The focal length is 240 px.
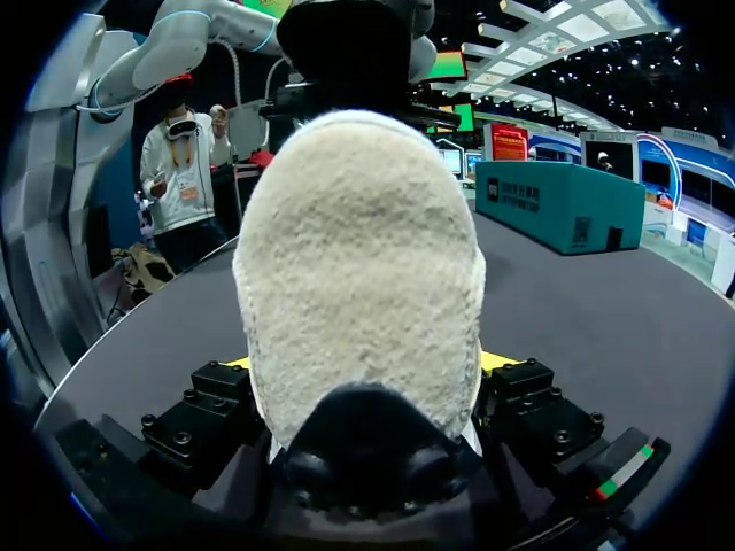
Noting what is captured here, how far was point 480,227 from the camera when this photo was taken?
1.468ft

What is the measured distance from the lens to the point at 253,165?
1.87m

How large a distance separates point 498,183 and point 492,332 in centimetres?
42.8

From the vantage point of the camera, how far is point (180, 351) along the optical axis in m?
0.15

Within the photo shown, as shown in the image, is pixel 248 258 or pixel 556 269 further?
pixel 556 269

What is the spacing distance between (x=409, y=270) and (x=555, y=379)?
0.14 metres

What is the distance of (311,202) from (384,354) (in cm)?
3.9

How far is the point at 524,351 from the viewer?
136 millimetres

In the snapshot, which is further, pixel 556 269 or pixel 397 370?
pixel 556 269

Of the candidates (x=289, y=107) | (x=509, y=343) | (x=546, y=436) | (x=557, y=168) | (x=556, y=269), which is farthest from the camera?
(x=557, y=168)

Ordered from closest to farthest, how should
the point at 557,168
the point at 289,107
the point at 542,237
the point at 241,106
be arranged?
the point at 289,107
the point at 557,168
the point at 542,237
the point at 241,106

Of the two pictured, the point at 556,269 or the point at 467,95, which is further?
the point at 467,95

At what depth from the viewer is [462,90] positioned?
5700mm

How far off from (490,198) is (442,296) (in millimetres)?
558

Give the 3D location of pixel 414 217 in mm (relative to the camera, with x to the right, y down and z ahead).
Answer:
(10, -11, 55)

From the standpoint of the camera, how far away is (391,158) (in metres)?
0.05

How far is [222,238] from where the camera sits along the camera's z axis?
112.6 cm

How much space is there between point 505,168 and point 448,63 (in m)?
7.21

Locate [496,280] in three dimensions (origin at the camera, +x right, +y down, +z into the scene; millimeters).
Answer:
(137, 17, 238)

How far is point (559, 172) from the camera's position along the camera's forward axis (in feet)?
0.87

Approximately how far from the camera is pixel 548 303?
183 millimetres

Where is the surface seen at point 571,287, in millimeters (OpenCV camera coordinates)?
(223, 25, 201)

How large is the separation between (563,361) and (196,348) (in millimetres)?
278
